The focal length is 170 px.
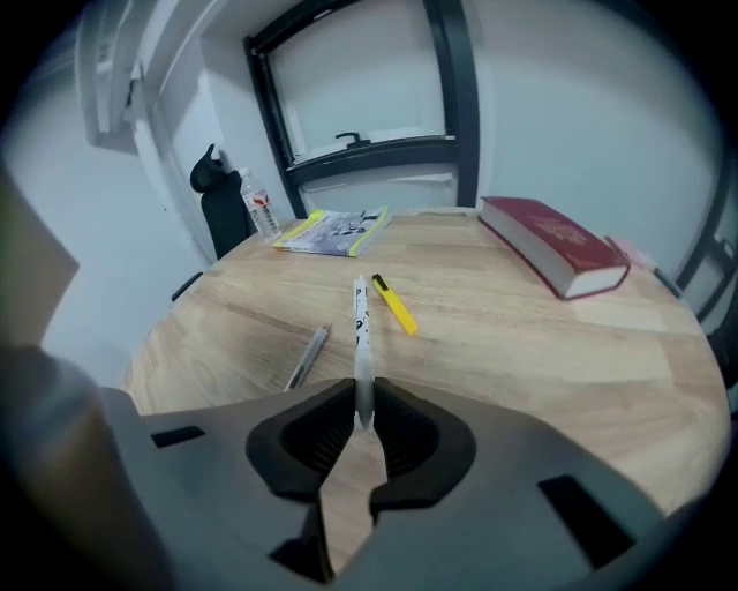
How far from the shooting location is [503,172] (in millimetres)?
518

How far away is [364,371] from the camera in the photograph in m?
0.118

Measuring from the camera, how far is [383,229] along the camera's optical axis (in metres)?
0.380

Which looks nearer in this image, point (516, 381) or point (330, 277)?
point (516, 381)

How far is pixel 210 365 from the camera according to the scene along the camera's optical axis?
0.191 m

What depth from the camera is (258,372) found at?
6.88 inches

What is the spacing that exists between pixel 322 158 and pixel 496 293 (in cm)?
93.9

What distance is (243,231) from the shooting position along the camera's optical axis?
65.2 cm

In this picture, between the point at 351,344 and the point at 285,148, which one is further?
the point at 285,148

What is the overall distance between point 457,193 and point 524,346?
75.5 cm

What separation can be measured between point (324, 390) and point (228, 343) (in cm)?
22.4

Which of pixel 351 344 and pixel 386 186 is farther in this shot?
pixel 386 186

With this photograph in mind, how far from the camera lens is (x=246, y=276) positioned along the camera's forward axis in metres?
0.359

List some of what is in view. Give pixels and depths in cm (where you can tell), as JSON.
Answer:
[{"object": "white printed pen", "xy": [362, 334]}, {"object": "slim grey pen", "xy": [307, 356], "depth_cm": 17.4}, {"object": "yellow marker", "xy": [396, 305], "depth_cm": 20.4}]

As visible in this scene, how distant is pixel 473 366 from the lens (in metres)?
0.138

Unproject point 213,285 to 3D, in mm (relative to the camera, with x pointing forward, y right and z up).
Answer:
(372, -403, 20)

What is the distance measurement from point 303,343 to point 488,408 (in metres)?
0.187

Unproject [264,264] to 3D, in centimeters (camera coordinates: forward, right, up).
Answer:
(38.1, -24.5, 6.8)
